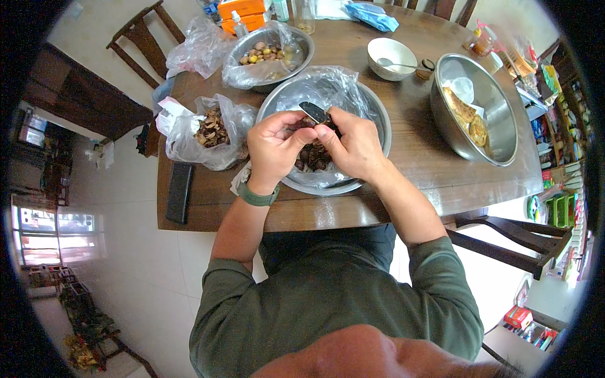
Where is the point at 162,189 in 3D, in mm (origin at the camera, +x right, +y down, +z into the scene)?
(-422, 8, 462)

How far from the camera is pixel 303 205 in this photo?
1.368ft

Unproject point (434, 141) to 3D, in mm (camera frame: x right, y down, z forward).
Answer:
(336, -117, 409)

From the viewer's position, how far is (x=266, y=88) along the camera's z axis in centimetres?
44.3

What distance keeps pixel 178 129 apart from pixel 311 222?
0.361m

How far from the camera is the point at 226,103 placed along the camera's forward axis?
36.2cm

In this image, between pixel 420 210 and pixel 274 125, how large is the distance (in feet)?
0.927

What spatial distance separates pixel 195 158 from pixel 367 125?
320 mm

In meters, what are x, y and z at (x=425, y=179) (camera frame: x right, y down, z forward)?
(0.294, -0.018, 0.402)

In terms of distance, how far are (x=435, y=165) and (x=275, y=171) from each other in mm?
395

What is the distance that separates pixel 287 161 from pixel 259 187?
0.069 metres

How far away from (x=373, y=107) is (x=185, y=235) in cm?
159.2

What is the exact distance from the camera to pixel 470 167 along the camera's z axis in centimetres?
40.1

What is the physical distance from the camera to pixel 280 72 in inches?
16.70

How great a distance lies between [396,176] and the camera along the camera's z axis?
11.17 inches

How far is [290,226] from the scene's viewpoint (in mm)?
423

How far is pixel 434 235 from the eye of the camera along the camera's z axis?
306 mm

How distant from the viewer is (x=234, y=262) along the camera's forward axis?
34.7 cm
